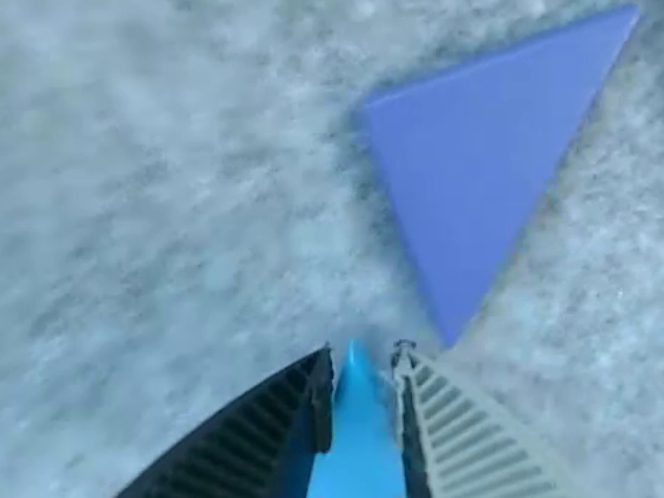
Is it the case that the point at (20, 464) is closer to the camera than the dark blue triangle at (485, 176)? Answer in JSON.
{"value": false}
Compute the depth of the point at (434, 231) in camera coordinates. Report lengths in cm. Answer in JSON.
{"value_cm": 10.9}
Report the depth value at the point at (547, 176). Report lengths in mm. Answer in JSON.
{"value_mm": 103}
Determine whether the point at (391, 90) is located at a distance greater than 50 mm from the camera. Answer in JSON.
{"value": true}
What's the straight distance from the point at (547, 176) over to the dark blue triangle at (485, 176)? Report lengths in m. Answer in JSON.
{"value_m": 0.010}
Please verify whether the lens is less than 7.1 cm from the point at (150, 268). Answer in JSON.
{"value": false}
